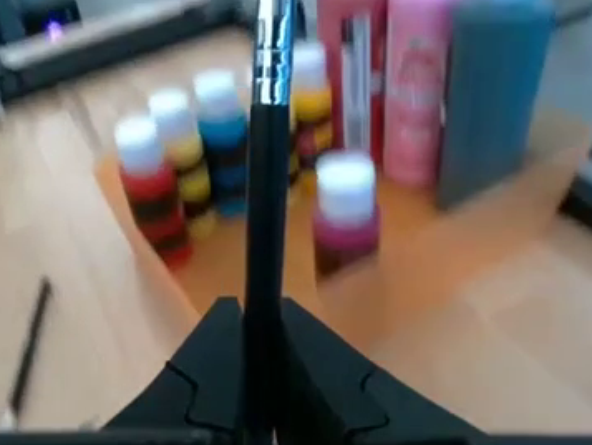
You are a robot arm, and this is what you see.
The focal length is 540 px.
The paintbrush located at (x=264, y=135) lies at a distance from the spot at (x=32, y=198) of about 41.2 centimetres.
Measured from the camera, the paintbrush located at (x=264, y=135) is 8.5 centimetres away.
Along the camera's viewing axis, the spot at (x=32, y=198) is 43.3 centimetres out.
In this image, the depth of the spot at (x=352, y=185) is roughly 25.2 centimetres.
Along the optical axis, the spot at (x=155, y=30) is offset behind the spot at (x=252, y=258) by 58.0 centimetres.
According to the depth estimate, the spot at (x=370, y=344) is 30.5 centimetres from the camera.
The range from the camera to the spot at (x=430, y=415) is 6.4 centimetres.
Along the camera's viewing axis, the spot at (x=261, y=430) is 9.0 centimetres out.
